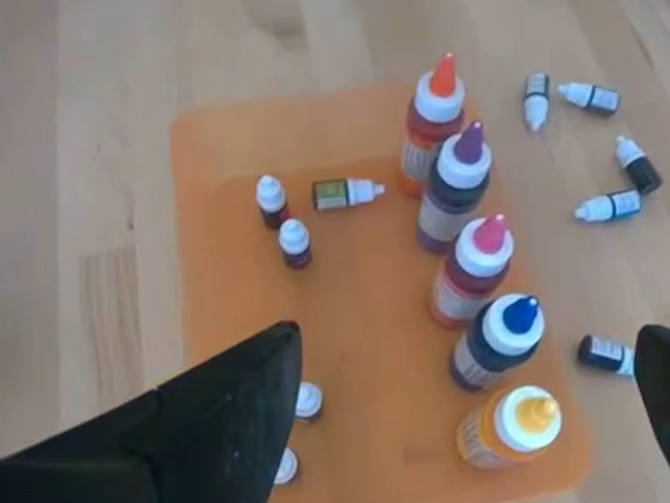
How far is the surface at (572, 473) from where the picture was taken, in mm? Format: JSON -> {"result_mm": 307}
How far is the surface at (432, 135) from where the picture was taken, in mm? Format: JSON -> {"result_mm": 324}
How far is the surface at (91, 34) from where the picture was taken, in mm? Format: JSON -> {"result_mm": 459}
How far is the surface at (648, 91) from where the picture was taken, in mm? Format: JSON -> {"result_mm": 427}
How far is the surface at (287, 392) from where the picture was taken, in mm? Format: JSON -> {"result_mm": 103}
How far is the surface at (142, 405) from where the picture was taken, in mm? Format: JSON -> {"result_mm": 73}
